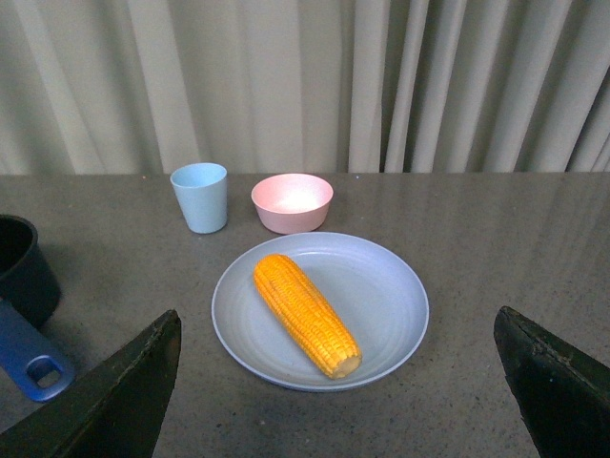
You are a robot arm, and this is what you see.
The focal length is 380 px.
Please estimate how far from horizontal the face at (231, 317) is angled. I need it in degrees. 34 degrees.
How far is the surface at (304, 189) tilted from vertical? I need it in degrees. 28 degrees.
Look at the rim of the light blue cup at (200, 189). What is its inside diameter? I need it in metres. 0.068 meters.
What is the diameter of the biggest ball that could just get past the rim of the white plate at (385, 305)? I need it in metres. 0.205 meters.
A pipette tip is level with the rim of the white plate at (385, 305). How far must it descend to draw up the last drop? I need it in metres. 0.024 meters.
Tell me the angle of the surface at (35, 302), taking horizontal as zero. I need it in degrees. 85 degrees.
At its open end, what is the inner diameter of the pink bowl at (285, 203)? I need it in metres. 0.106 meters.
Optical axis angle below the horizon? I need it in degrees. 33 degrees.
